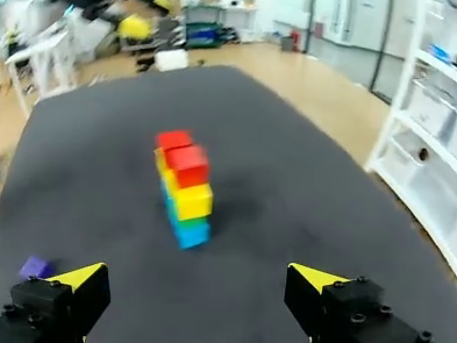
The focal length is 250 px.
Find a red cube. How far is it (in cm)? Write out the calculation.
Location: (187, 161)
Endpoints: (184, 147), (192, 185)
Apparent span = √((192 - 184)² + (185 - 147)²) = 39 px
Actual span ≈ 3.9 cm
Distance from the camera = focal length · actual span / apparent span = 250 · 3.9 / 39 = 25.0 cm
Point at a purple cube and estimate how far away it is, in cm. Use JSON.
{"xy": [34, 268], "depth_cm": 22.5}
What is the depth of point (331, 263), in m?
0.28
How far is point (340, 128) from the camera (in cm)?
190.4
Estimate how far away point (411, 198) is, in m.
1.11
